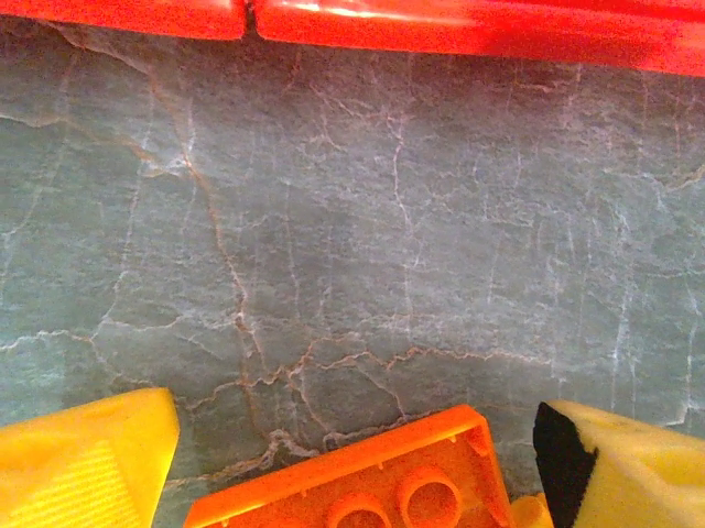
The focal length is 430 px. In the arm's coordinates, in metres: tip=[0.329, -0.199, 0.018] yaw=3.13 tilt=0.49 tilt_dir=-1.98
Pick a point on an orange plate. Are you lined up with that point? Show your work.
Orange plate: at (426, 473)
Going straight down, the gripper lands at: (347, 414)
Error right in the picture ≈ 0.014 m
Error up in the picture ≈ -0.010 m
Picture right, in the arm's axes = (cos(yaw), sin(yaw)) = (cos(3.13), sin(3.13)) = (-1.000, 0.012)
Picture up, in the arm's axes = (-sin(yaw), cos(yaw)) = (-0.012, -1.000)
Move = error right · picture right + error up · picture up = 0.014 · (-1.000, 0.012) + (-0.010) · (-0.012, -1.000) = (-0.014, 0.010) m
New position = tip + move = (0.329, -0.199) + (-0.014, 0.010) = (0.315, -0.189) m
Length of the move = √((-0.014)² + 0.010²) = 0.017 m
Lined up (within 0.02 m)? 0.017 < 0.02, so yes
